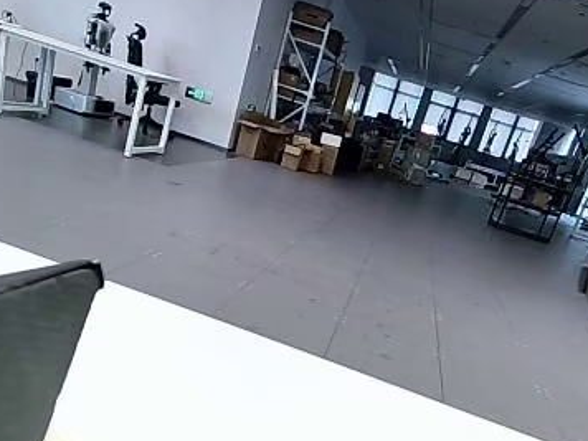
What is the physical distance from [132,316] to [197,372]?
9.0 cm

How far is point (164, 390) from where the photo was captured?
0.353m

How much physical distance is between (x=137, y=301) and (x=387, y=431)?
0.806 ft

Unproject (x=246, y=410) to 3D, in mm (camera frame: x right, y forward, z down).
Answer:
(-33, 351, 133)

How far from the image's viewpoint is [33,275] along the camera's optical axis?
0.270 ft

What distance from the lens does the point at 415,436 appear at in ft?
1.184

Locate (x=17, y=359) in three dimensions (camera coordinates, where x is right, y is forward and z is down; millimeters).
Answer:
(-39, 75, 20)

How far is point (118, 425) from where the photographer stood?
0.313 meters

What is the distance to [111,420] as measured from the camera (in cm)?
31.6

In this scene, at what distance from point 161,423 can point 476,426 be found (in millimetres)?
244

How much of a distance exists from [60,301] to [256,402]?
0.983 ft

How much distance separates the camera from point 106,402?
1.083ft

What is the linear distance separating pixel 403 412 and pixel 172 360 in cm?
18.5

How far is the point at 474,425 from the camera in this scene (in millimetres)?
390

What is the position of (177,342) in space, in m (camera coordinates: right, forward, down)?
(-0.093, 0.412, 0.099)

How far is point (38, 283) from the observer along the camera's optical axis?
0.081 meters

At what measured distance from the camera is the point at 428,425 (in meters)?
0.378
